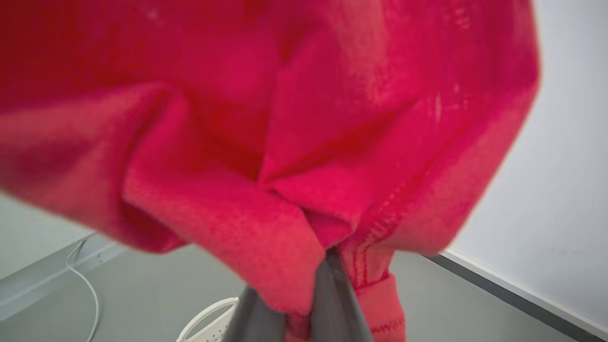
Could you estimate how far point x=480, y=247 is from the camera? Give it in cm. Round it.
56 cm.

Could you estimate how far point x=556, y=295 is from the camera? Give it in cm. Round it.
47 cm.

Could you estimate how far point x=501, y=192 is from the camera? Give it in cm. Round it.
48 cm.

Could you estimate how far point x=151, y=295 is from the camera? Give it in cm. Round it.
55 cm.

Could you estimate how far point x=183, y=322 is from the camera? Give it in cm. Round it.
50 cm.

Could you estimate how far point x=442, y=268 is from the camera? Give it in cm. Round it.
63 cm.

